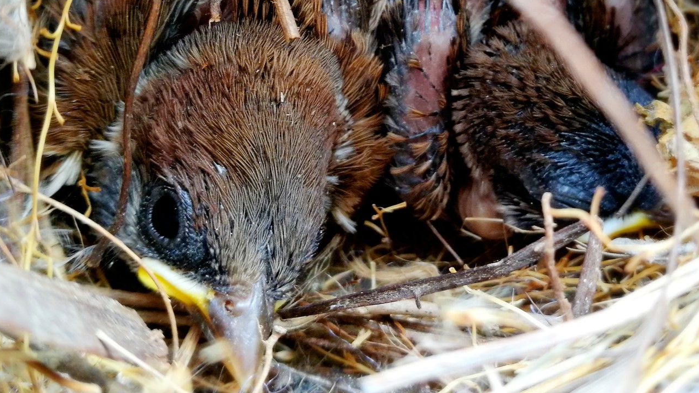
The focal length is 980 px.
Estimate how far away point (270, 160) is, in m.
0.079
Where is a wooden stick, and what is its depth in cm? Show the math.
Location: (442, 280)
Edge pixels: (283, 317), (586, 231)
Span in pixels = sqrt((586 - 283)**2 + (317 - 231)**2) = 315 px
Physical span ~ 2.6 cm
Distance from the camera = focal length * physical span / span in pixels = 980 * 2.6 / 315 = 8.1 cm
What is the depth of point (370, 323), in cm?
8.5
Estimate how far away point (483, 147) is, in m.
0.094
